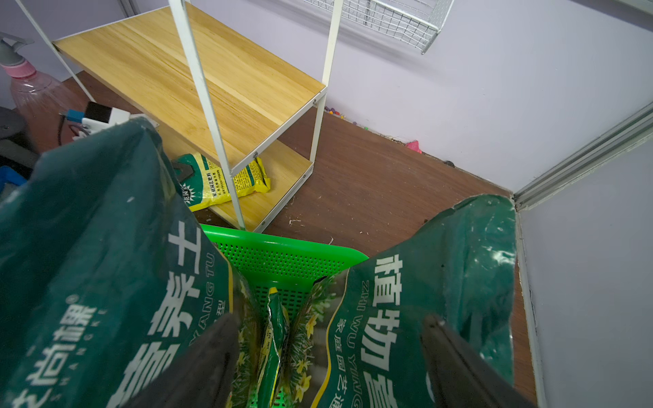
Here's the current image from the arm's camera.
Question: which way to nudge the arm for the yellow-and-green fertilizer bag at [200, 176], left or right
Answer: left

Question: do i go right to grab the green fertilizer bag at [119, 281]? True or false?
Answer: false

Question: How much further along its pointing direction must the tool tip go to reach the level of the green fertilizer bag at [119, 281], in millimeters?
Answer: 16 mm

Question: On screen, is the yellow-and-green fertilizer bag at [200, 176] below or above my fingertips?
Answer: above

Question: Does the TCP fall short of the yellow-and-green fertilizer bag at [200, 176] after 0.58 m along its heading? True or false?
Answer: false

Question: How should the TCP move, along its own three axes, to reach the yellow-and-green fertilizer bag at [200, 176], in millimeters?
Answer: left by 219 mm / down by 54 mm / forward by 299 mm

